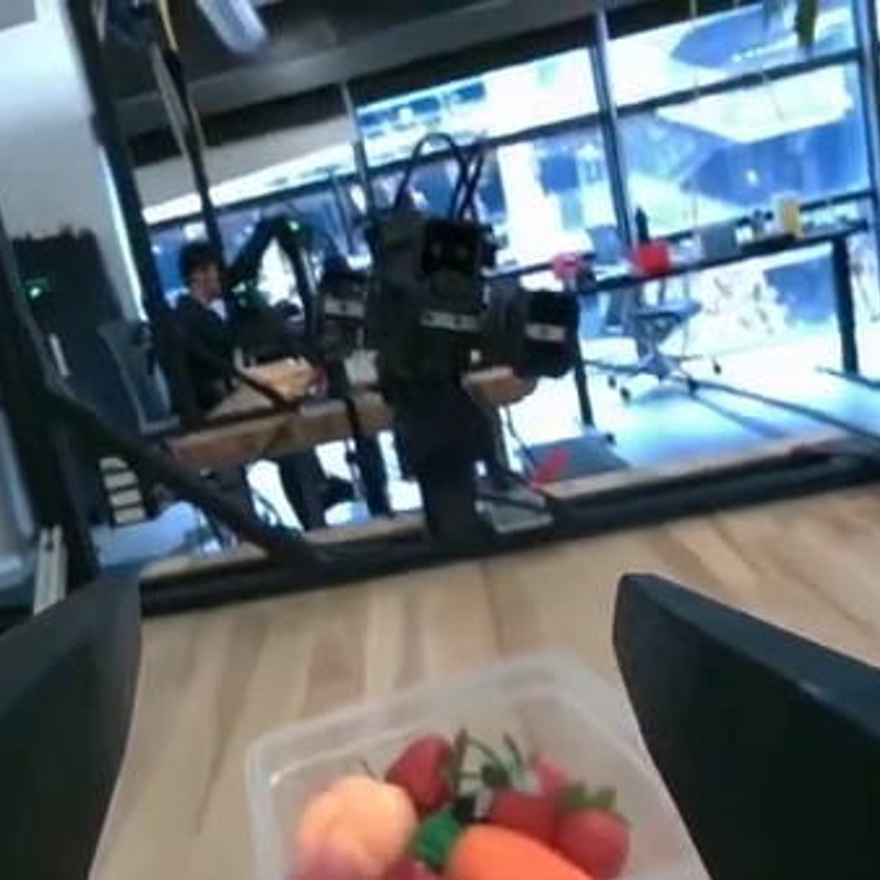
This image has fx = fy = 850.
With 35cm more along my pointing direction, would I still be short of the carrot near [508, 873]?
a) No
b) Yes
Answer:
a
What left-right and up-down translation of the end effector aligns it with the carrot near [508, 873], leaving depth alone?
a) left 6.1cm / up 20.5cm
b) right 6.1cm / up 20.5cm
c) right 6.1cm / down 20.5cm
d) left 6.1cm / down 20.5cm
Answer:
c
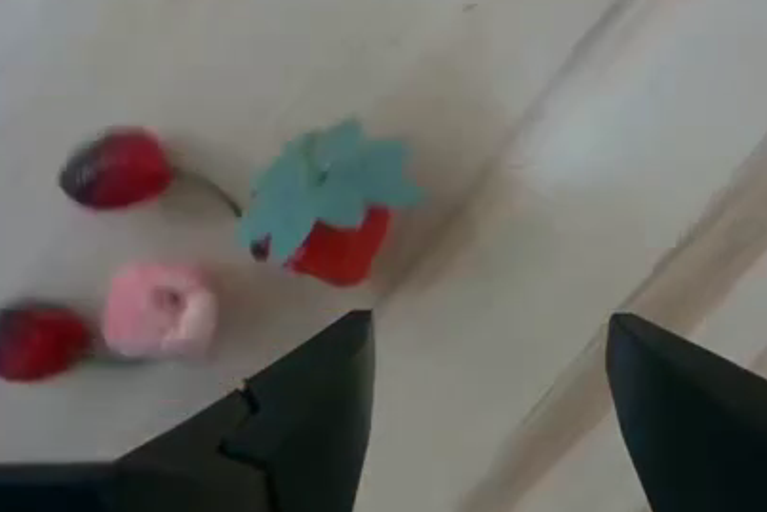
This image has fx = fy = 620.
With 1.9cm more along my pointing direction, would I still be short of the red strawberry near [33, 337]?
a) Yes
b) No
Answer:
a
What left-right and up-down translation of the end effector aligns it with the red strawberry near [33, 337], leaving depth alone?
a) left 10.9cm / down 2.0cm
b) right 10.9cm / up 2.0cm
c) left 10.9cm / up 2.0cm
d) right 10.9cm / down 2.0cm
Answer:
a
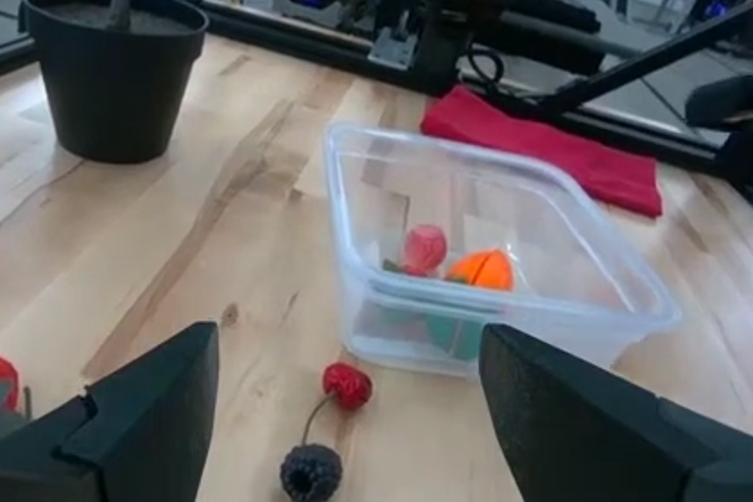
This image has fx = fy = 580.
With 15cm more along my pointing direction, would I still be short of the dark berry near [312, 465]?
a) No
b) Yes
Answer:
a
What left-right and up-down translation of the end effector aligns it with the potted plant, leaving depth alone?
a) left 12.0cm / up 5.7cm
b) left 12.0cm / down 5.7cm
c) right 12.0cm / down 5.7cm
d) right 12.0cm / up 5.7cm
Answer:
a
